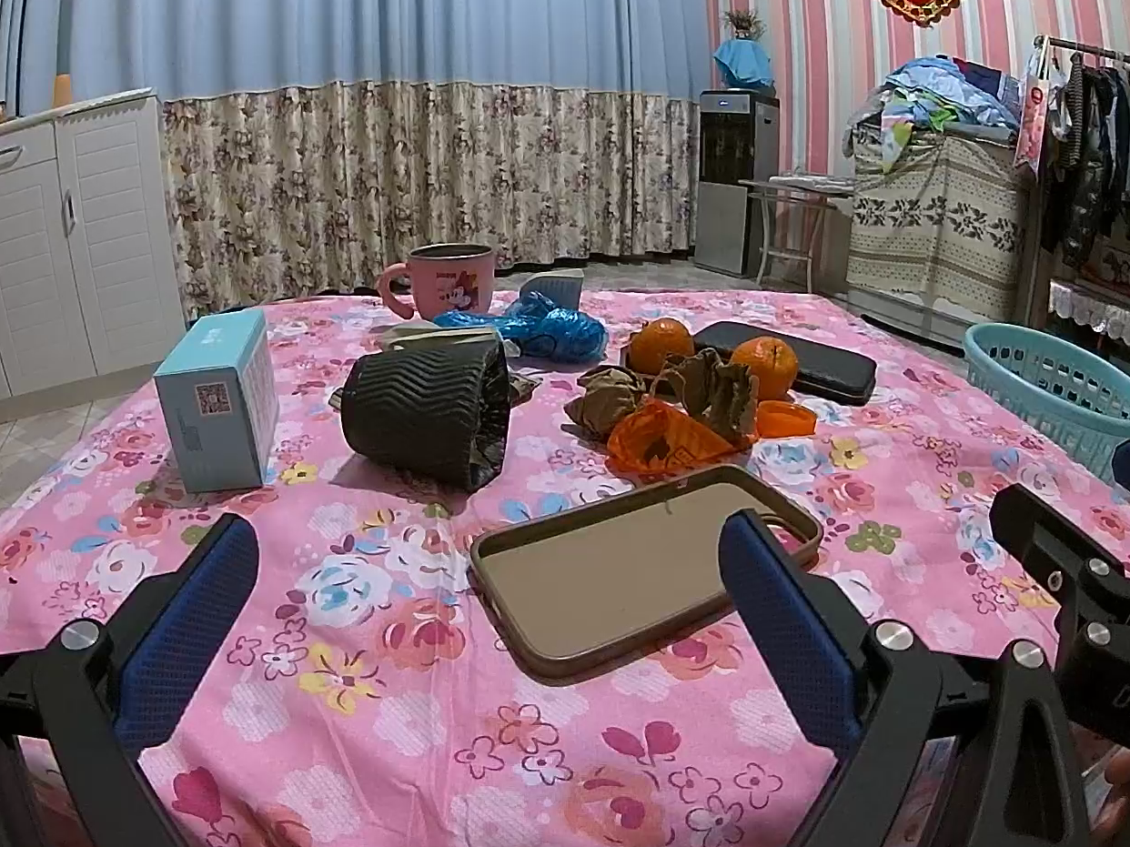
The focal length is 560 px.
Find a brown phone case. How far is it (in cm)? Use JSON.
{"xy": [645, 569], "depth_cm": 20.9}
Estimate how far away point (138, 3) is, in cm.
152.4
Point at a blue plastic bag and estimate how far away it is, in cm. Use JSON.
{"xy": [545, 328], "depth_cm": 42.1}
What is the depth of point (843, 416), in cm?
33.1
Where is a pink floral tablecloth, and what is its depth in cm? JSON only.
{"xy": [395, 692], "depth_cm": 15.7}
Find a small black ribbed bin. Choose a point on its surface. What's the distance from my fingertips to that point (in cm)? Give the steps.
Where the fingertips would meet: at (484, 506), depth ≈ 13.1 cm
Small black ribbed bin: at (427, 412), depth ≈ 25.9 cm
Forward = object depth − fingertip depth = 25.9 − 13.1 = 12.8 cm
Right of the fingertips ≈ -2.7 cm
Down from the fingertips ≈ -1.1 cm
Distance = √(forward² + right² + down²) = √(12.8² + (-2.7)² + (-1.1)²) = 13.1 cm
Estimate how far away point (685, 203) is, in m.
3.09
